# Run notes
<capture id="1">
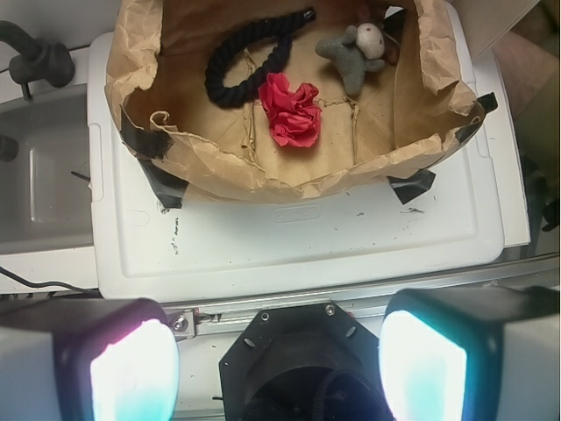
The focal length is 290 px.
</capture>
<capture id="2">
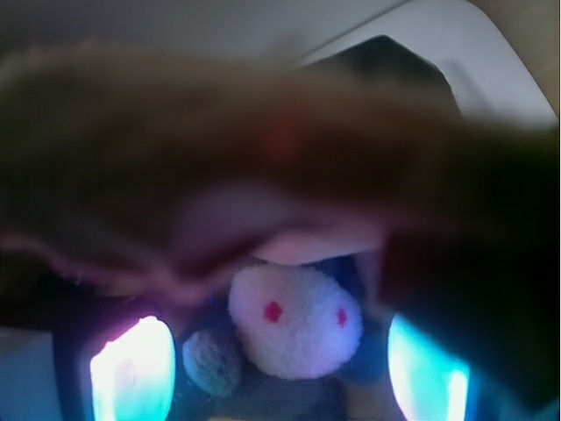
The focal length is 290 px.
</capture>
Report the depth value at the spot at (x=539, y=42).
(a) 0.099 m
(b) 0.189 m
(a) 0.099 m
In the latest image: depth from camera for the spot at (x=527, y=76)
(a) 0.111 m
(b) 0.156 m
(a) 0.111 m
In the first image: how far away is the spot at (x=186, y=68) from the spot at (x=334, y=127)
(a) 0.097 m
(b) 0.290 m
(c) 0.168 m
(c) 0.168 m
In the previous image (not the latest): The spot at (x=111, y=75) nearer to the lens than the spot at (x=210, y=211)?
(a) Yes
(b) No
(a) Yes
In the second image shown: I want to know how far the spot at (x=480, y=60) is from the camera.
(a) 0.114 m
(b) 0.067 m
(a) 0.114 m
